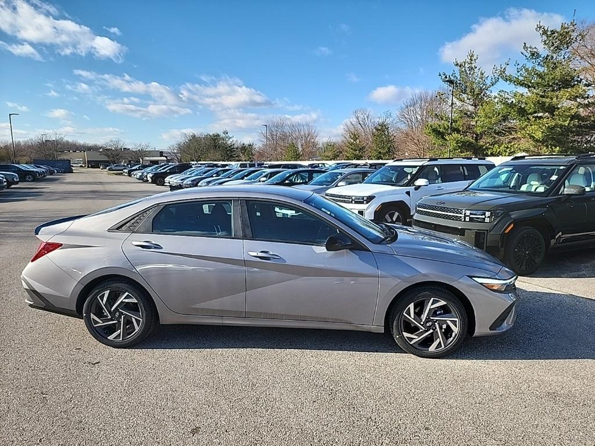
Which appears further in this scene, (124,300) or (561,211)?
(561,211)

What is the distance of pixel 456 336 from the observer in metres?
3.48

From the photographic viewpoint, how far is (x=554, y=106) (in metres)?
22.1

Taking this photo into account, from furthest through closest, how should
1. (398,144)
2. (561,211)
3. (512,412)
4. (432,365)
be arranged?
(398,144), (561,211), (432,365), (512,412)

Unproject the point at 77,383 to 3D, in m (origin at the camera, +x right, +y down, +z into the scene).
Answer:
(-1.79, 1.31, 3.15)

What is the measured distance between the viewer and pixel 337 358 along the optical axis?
3.53 meters

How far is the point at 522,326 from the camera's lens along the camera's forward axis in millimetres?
4199

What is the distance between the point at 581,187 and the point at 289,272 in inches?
217

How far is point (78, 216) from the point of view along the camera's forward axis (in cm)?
429

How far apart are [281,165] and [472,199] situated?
1070 inches

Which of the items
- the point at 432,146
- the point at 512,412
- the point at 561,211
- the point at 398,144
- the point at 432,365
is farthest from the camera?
the point at 398,144

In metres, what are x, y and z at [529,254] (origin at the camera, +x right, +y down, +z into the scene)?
(3.65, 0.49, 6.07)

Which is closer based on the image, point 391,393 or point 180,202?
point 391,393

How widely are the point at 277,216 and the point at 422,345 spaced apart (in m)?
1.80

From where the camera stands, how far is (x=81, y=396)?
117 inches

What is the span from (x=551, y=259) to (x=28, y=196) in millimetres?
24342

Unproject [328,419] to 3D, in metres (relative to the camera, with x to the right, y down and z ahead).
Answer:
(0.22, 1.38, 2.70)

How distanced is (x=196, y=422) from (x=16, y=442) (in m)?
1.11

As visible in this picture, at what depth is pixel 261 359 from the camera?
3506 mm

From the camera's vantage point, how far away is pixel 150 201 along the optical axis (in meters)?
3.91

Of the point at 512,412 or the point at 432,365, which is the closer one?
the point at 512,412

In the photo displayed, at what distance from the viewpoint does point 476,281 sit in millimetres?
3439

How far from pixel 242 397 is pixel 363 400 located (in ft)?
3.04
